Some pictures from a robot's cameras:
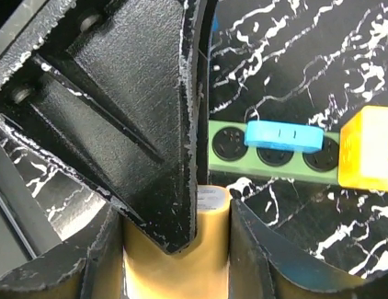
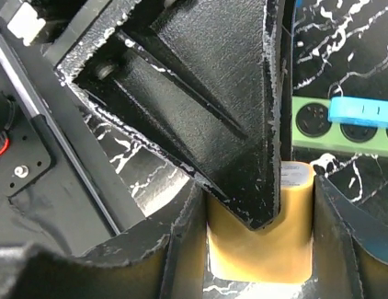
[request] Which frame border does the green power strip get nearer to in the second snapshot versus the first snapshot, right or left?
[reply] right
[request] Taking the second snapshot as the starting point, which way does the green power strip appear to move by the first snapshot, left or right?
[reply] left
